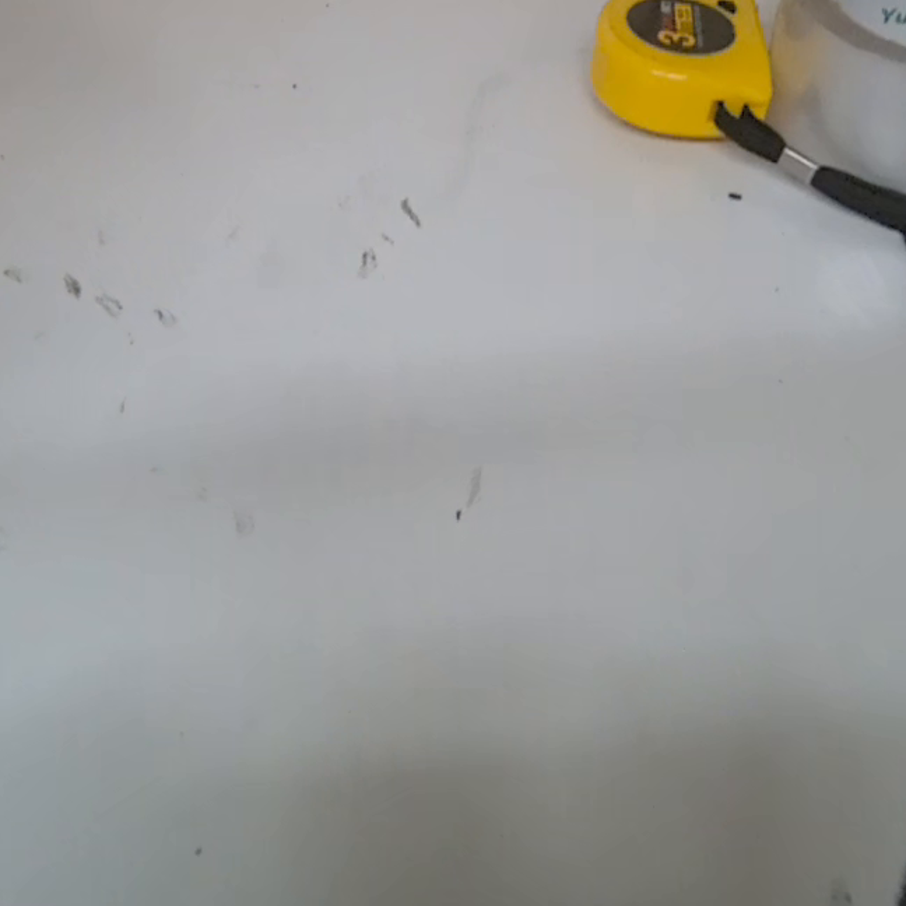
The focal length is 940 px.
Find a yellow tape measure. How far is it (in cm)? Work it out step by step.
Pixel: (680, 58)
Edge pixels: (592, 53), (769, 69)
Apparent span = √((769 - 592)² + (69 - 53)²) = 178 px
True span ≈ 5.3 cm
Depth = focal length × true span / apparent span = 940 × 5.3 / 178 = 28.0 cm
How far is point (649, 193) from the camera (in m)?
0.283
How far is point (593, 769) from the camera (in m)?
0.173
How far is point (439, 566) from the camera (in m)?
0.200
